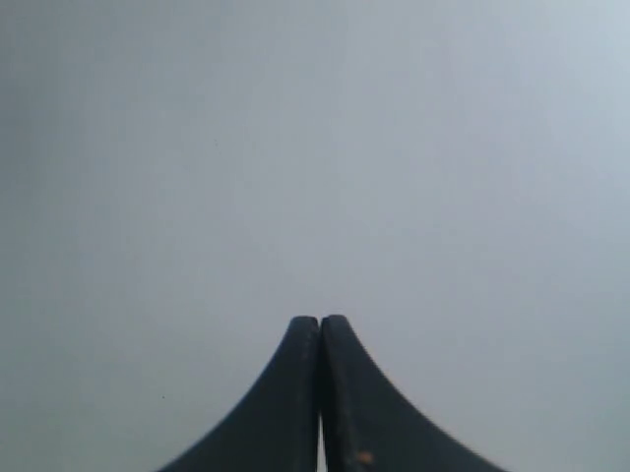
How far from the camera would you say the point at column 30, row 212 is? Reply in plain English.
The depth is 27.1 in.

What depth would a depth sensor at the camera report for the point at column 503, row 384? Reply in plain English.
I'd estimate 26.0 in.

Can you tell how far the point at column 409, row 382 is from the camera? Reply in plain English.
Somewhere near 26.1 in.

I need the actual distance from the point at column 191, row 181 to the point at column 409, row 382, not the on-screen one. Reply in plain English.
Close to 16.0 in.

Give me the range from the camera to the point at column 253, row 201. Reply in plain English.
The point at column 253, row 201 sits about 26.4 in away.

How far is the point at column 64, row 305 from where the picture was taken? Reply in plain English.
About 27.1 in from the camera.

